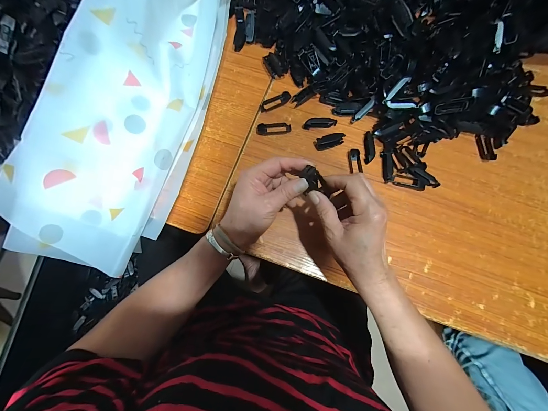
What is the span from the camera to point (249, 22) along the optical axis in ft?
1.376

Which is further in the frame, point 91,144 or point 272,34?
point 272,34

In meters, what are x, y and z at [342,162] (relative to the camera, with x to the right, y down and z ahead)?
(0.117, -0.074, 0.393)

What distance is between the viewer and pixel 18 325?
585mm

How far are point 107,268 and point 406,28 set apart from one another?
62.8cm

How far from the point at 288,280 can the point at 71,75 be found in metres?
0.503

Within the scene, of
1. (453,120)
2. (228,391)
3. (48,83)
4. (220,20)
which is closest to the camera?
(228,391)

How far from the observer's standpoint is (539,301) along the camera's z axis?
0.341 meters

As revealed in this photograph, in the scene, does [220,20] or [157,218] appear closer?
[157,218]

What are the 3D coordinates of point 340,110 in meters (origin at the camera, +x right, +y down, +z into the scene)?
(0.116, -0.166, 0.402)

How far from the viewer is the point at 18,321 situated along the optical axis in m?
0.584

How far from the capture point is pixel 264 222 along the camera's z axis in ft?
0.908

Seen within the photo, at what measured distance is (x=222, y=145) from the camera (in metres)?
0.393

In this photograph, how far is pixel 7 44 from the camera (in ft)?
1.131

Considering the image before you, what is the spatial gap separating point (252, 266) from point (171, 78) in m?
0.619

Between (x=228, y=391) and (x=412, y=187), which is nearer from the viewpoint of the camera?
(x=228, y=391)

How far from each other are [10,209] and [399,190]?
597mm

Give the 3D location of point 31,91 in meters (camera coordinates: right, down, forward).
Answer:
(-0.385, -0.180, 0.367)

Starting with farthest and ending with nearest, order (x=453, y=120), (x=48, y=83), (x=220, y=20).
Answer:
(x=220, y=20) → (x=453, y=120) → (x=48, y=83)

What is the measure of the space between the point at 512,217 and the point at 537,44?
11.16 inches

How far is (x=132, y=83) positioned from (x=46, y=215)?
241 millimetres

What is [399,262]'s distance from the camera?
1.159ft

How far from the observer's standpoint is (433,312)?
1.110 feet
